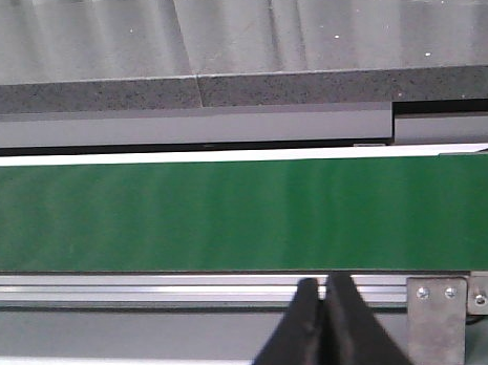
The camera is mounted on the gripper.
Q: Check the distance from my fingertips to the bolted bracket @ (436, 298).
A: 19.6 cm
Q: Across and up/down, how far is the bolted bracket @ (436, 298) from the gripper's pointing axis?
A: 6.3 cm to the right; 10.1 cm down
